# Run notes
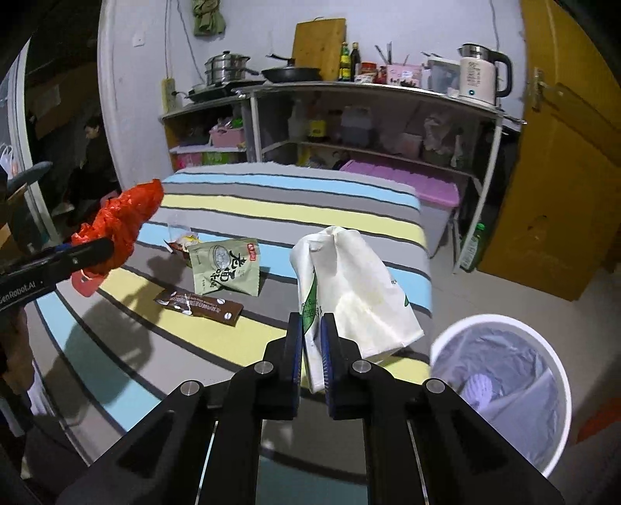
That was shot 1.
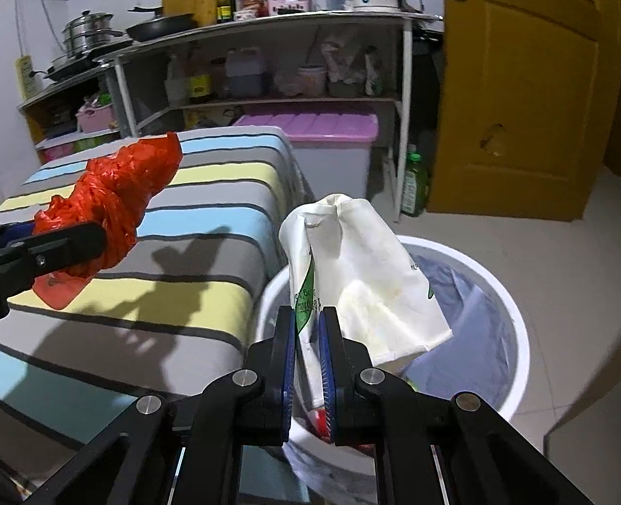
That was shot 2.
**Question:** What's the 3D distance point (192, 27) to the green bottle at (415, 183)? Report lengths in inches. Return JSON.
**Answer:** {"answer_in": 42.8}

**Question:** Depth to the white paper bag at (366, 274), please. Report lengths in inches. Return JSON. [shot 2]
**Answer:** {"answer_in": 5.5}

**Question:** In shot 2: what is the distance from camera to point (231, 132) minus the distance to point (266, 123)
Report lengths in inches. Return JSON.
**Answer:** {"answer_in": -23.8}

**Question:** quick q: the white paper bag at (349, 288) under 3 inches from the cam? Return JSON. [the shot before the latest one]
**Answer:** {"answer": false}

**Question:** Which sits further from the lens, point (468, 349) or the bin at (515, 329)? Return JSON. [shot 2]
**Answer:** {"answer": "point (468, 349)"}

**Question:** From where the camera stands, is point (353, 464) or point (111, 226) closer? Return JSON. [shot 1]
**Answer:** {"answer": "point (353, 464)"}

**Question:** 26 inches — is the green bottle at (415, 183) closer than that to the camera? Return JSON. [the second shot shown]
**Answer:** {"answer": false}

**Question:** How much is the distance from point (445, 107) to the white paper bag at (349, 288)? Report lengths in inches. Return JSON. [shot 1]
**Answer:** {"answer_in": 41.3}

